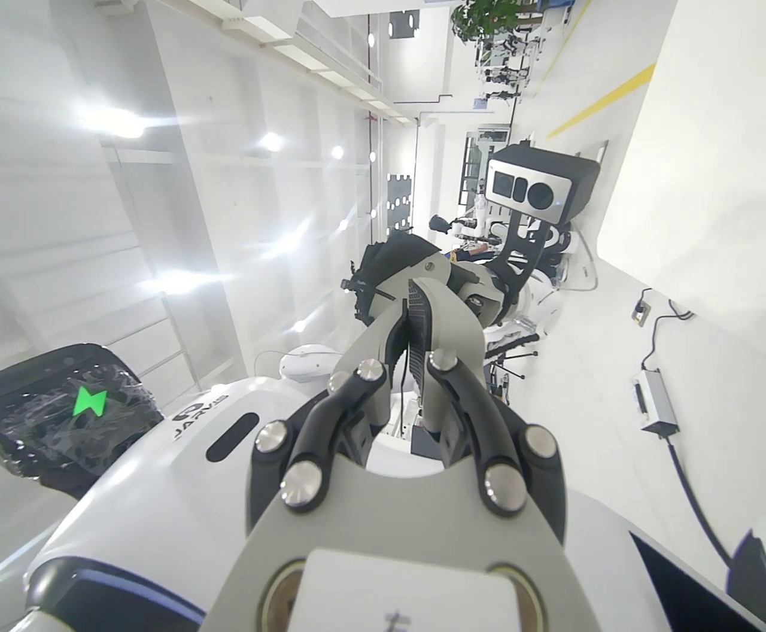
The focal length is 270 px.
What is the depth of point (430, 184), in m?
7.40
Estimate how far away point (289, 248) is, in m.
5.48
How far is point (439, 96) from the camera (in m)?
6.50
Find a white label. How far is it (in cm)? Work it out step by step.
Pixel: (347, 591)
Edges: (298, 590), (514, 590)
Apparent size = 514 - 298 = 216 px
Real size: about 3.7 cm
Distance = focal length * real size / apparent size = 270 * 3.7 / 216 = 4.6 cm
